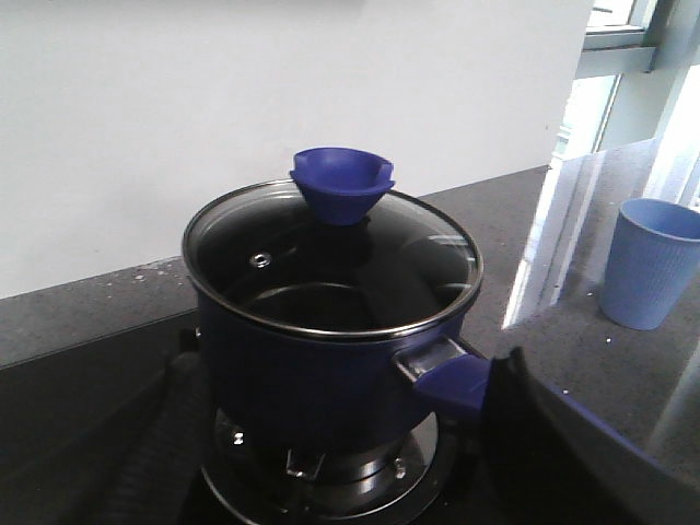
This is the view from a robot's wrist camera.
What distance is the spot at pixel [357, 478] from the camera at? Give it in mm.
318 millimeters
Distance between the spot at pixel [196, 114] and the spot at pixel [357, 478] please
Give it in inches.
13.5 inches
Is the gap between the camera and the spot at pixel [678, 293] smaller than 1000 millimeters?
Yes
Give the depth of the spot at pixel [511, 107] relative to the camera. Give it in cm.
76.2 centimeters
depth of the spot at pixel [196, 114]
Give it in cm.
49.7 centimeters
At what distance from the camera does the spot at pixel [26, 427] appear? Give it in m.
0.362 meters
